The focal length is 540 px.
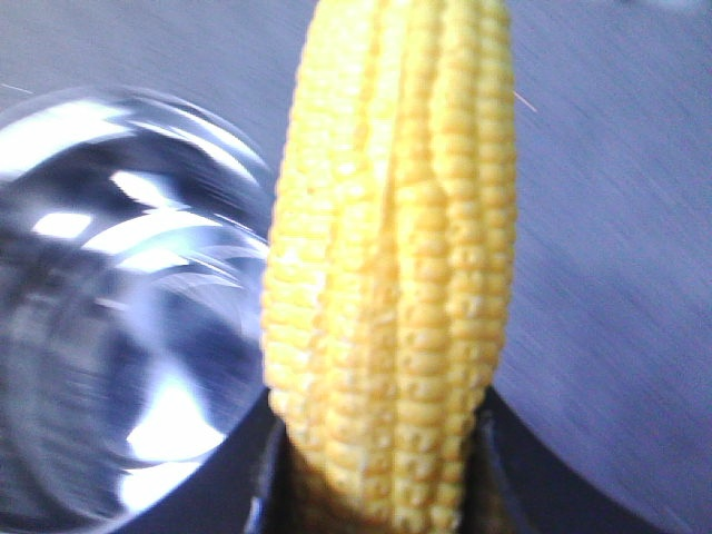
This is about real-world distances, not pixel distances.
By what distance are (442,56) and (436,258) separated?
0.032 meters

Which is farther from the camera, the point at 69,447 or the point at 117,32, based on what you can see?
the point at 117,32

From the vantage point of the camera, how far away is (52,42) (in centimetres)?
56.3

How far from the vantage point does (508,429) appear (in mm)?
79

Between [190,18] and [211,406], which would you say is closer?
[211,406]

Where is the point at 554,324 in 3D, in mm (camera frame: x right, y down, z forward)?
(120, 43, 338)

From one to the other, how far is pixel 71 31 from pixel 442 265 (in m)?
0.622

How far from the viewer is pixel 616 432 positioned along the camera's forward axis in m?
0.305

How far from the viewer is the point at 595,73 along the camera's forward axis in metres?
0.411

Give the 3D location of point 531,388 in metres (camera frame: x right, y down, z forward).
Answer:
(0.101, 0.079, 0.325)

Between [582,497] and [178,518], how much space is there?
0.160ft

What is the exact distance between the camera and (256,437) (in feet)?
0.286

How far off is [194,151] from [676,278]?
0.978 ft

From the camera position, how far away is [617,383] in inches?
12.45

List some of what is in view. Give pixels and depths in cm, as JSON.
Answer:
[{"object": "yellow corn", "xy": [395, 256], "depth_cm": 7.8}]

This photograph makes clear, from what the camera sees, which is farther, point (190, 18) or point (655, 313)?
point (190, 18)

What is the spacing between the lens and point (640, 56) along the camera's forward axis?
0.409 meters

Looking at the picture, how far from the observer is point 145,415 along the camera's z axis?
0.323 metres
